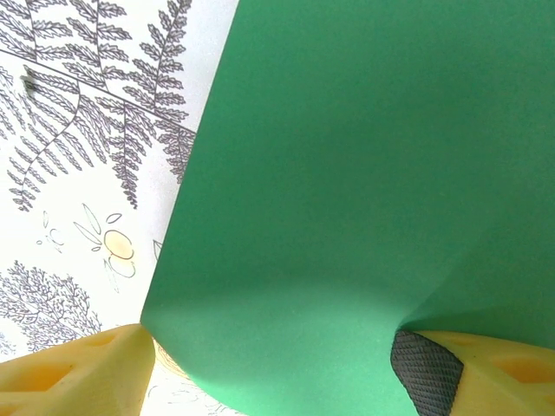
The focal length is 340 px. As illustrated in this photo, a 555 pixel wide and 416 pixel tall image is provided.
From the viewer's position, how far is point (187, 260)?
0.093 meters

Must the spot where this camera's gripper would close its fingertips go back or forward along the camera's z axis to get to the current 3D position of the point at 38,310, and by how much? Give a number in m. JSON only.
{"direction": "forward", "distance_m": 0.040}

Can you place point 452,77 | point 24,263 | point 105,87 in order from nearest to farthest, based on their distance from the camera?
point 452,77
point 105,87
point 24,263

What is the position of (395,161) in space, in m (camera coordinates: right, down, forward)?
(0.023, -0.009, 0.069)

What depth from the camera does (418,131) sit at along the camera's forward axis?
0.065 meters

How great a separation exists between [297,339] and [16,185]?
98 millimetres

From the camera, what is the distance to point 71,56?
8.0cm

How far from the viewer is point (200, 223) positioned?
8.7cm

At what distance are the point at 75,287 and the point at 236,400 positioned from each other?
0.069m

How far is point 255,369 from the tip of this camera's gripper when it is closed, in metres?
0.018

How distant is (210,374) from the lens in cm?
10.8

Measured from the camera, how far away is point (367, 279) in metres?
0.081

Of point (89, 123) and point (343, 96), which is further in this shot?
point (89, 123)

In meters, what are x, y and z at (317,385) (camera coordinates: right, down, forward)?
(0.011, 0.052, 0.099)

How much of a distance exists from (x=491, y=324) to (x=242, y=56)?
81mm

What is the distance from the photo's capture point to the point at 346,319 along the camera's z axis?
0.286ft

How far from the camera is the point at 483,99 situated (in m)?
0.060

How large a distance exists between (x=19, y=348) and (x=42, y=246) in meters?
0.073

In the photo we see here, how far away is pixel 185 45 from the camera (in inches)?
2.79

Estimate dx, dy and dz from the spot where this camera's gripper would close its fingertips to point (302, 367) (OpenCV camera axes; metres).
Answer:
(0.005, 0.011, 0.005)

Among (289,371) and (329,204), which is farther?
(289,371)

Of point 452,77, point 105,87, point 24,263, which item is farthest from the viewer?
point 24,263

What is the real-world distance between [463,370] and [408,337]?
0.015 m

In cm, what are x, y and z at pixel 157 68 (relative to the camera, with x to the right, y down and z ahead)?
(-2.7, -3.1, 7.5)

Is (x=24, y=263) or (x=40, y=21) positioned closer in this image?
(x=40, y=21)

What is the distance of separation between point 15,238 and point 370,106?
125 millimetres

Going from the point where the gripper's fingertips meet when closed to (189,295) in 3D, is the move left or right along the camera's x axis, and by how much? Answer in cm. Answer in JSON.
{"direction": "left", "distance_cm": 2.7}
